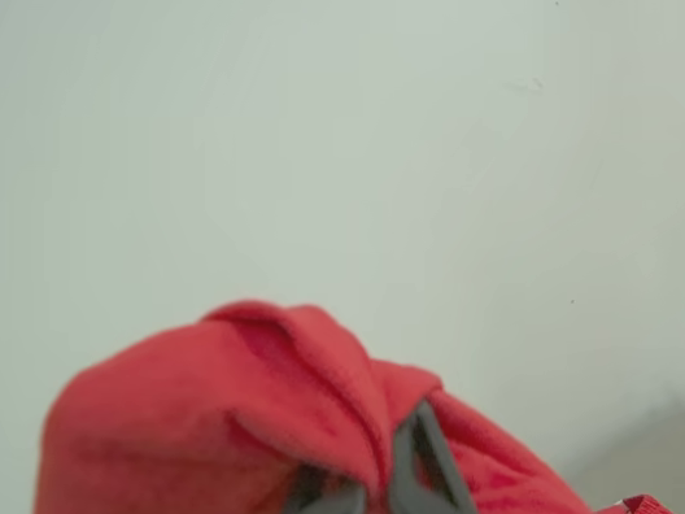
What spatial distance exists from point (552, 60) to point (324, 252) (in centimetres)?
43.3

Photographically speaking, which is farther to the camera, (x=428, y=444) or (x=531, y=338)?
(x=531, y=338)

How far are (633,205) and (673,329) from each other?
0.296 metres

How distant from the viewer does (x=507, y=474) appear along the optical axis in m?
0.103

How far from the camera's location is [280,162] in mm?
589

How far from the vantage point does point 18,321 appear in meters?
0.446

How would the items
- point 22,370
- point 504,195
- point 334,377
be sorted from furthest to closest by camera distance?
1. point 504,195
2. point 22,370
3. point 334,377

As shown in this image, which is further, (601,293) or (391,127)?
(601,293)

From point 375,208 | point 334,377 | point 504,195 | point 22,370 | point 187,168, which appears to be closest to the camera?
point 334,377

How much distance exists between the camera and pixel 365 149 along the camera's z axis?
0.651 metres

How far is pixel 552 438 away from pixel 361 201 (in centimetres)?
49.6

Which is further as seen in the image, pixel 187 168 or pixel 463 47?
pixel 463 47

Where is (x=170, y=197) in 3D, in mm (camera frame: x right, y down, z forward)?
(-135, -45, 520)

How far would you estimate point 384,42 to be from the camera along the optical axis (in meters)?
0.662

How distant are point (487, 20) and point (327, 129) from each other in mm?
267

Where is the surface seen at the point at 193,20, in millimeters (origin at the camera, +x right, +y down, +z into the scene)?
(-115, -183, 533)

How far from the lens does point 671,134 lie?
1.061 meters

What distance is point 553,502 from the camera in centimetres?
9.9

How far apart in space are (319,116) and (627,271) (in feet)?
2.070

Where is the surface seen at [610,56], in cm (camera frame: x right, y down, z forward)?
(37.6, -27.8, 92.6)

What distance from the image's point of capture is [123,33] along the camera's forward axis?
0.496 metres

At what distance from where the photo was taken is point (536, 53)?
0.821 meters

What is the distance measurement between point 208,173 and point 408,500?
1.604 ft
